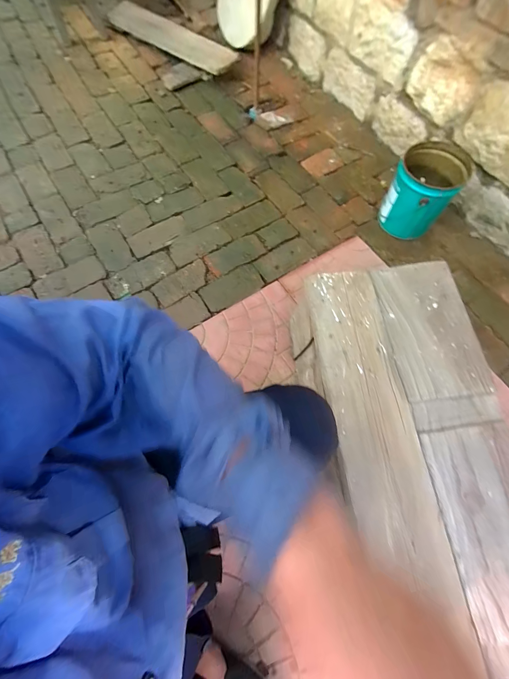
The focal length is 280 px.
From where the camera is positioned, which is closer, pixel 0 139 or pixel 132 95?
pixel 0 139

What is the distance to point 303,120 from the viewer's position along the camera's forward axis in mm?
1481

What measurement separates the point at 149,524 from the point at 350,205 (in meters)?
1.319

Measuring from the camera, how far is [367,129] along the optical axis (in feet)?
4.617

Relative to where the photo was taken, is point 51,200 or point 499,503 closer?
point 499,503

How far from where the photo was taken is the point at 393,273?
709mm

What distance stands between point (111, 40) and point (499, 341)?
248.8cm

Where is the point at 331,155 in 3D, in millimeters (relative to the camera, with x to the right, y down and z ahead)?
(370, -886, 1351)

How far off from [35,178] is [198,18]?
5.700 ft

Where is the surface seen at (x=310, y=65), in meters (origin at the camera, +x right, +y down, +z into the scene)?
(0.329, -1.612, 1.653)

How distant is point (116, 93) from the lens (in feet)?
4.580

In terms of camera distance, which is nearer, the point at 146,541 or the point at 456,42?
the point at 146,541

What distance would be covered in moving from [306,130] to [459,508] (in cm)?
165.6

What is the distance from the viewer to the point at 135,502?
1.042 ft

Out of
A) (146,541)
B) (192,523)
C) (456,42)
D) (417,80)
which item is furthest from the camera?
(417,80)

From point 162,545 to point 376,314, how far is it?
23.80 inches

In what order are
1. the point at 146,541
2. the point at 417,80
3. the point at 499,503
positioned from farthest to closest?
the point at 417,80
the point at 499,503
the point at 146,541

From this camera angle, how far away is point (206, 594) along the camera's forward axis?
35.9cm

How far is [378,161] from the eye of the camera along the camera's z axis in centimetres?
132.7

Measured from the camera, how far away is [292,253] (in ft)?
3.588

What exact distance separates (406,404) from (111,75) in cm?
214.5

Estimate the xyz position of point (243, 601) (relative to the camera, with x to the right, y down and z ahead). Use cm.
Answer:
(-2.8, 66.0, 70.8)

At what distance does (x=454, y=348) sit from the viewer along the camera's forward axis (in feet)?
2.079
